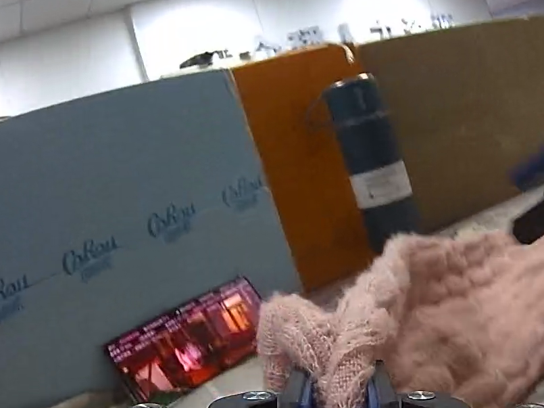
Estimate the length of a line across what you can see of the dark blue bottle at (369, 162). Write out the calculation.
Real span ≈ 6.4 cm
Opposite edges: (347, 170), (400, 153)
Span in the image = √((400 − 347)² + (170 − 153)²) = 56 px
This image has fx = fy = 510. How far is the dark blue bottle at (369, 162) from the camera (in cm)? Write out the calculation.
Depth = focal length × real span / span in the image = 510 × 6.4 / 56 = 58.3 cm
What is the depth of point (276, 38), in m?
4.34
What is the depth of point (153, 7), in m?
3.72
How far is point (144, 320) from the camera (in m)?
0.41
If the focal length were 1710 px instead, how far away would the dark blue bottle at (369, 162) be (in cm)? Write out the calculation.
Depth = focal length × real span / span in the image = 1710 × 6.4 / 56 = 195.4 cm
